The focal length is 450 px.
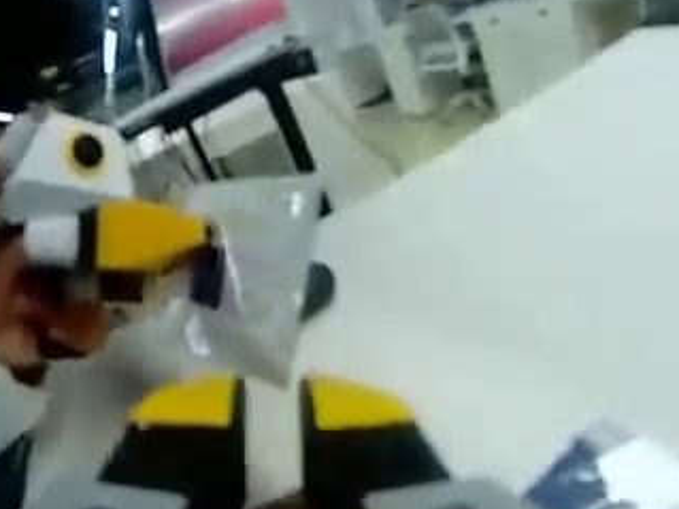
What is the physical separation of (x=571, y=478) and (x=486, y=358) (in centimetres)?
9.0

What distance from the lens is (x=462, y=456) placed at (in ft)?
0.580

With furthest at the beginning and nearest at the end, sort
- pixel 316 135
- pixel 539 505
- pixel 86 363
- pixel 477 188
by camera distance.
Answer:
pixel 316 135, pixel 477 188, pixel 86 363, pixel 539 505

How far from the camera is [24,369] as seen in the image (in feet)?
0.754

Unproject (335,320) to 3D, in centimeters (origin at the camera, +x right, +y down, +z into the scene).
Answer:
(-0.2, 4.5, 30.4)

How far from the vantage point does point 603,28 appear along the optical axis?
2085 millimetres

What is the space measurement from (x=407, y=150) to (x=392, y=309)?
2.819m

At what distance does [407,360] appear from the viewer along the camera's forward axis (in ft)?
0.800

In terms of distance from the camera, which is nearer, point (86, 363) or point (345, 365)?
point (345, 365)

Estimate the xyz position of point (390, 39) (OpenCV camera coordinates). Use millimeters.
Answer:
(468, -1760, 3388)

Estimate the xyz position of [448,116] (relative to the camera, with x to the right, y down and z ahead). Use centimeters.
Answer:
(88.3, -106.4, 334.6)

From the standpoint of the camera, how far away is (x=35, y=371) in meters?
0.238

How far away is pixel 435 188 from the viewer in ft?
1.443

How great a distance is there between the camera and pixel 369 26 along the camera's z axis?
383.1 cm

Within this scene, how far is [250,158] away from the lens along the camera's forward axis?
1856mm

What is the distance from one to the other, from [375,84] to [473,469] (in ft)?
14.746

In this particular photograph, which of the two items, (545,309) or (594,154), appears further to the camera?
(594,154)

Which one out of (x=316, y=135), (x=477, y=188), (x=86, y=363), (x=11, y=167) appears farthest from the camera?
(x=316, y=135)

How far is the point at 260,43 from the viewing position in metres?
0.449

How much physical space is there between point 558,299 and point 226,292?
188mm

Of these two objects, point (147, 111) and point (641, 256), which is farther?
point (147, 111)

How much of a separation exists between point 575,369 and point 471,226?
0.575ft

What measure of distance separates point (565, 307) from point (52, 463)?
0.333 meters
